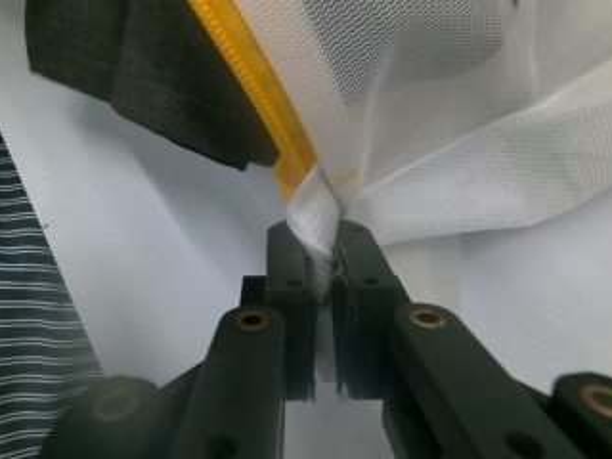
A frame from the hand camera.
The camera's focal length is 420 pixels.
distance from camera to the yellow zipper located at (257, 81) (cm)? Just the number.
7.8

Say how far the point at (586, 303) is from the yellow zipper located at (257, 81). Use cm. Just the number.
11.2

From this vantage point, how far off is the point at (414, 205) (cm)? Just the number.
12.6

Which of the point at (526, 88) and the point at (421, 343) is at the front, depth-wise?
point at (421, 343)

Which lies at a shorter distance from the camera: the point at (371, 364) or the point at (505, 117)?
point at (371, 364)

The point at (586, 303) — depth (cm)? Just the number.
12.4

Give me the depth of the point at (524, 54). Use cm. Just the number.
11.4

I'm wondering how far the point at (371, 364) is from the point at (526, 88). Use cm. Just the number.
9.4

